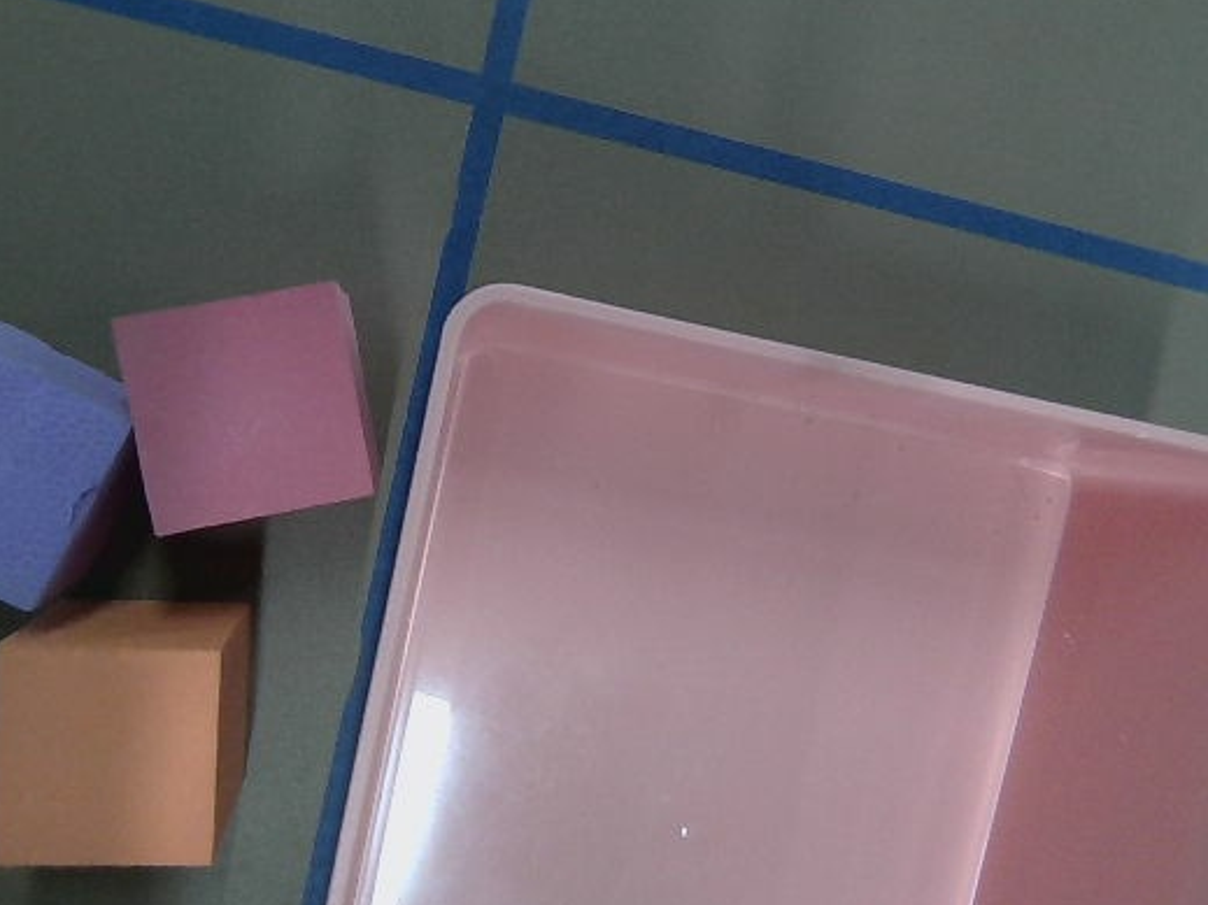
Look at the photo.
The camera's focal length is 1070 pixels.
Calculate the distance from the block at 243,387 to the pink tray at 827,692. 226 mm
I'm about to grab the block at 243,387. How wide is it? 61 mm
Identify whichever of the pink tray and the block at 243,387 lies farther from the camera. the pink tray
